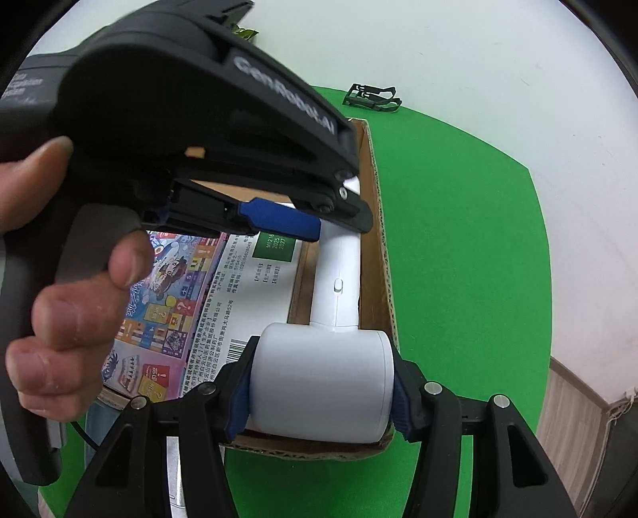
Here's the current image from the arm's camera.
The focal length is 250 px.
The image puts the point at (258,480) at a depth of 11.6 cm.
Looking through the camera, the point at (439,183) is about 29.3 cm away.
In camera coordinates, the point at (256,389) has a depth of 9.2 cm.
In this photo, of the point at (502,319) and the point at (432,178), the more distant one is the point at (432,178).
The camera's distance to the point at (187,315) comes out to 16.4 cm.
